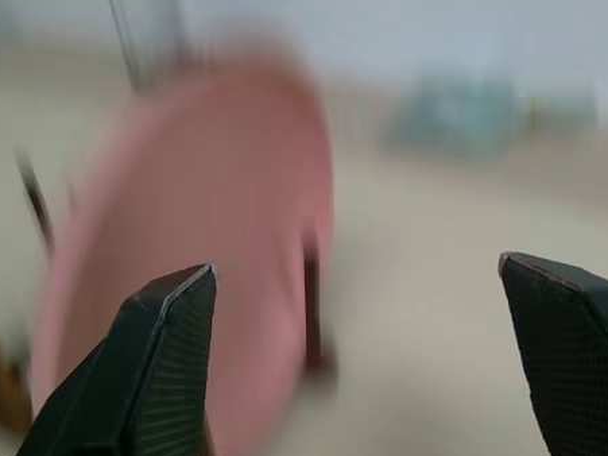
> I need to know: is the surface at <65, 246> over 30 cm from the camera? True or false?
False
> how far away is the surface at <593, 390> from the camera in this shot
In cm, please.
Roughly 7.0 cm
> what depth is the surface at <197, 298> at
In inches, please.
Roughly 3.5 in
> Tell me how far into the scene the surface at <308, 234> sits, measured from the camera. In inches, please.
Roughly 11.1 in
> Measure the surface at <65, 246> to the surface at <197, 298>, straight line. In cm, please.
Roughly 5.7 cm
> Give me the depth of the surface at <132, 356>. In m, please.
Roughly 0.067 m
